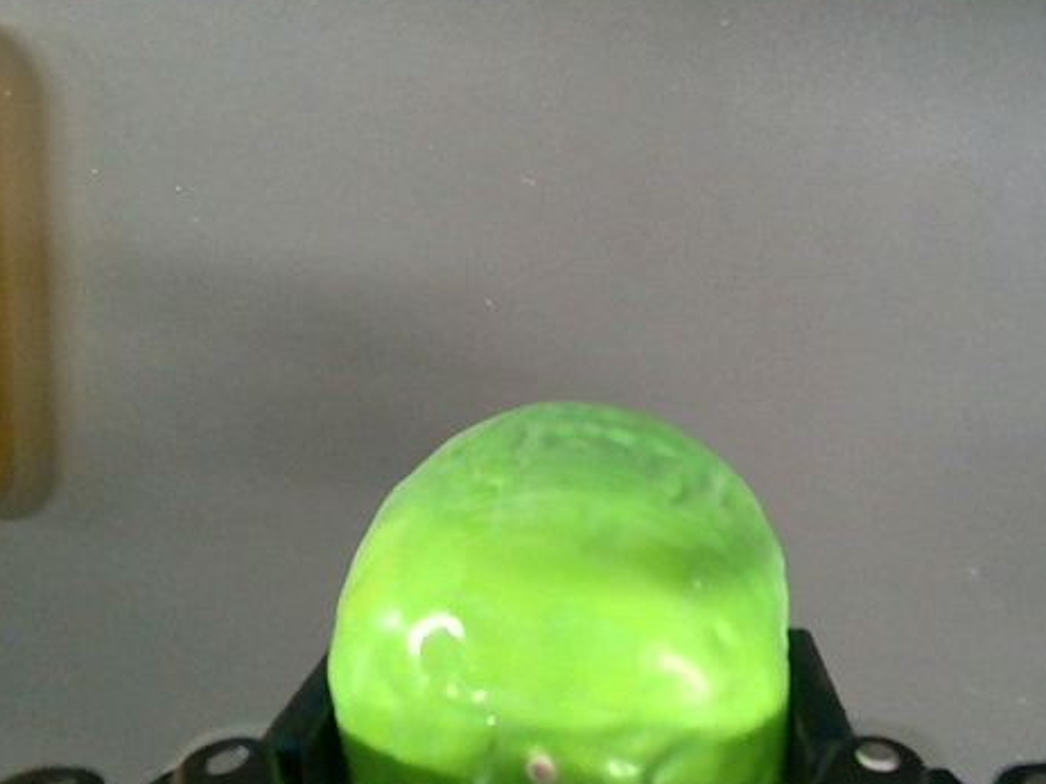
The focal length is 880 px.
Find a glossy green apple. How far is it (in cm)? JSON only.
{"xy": [556, 649], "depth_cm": 11.1}
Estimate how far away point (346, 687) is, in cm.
12.0
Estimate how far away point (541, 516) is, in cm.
11.9
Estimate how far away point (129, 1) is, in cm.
41.2
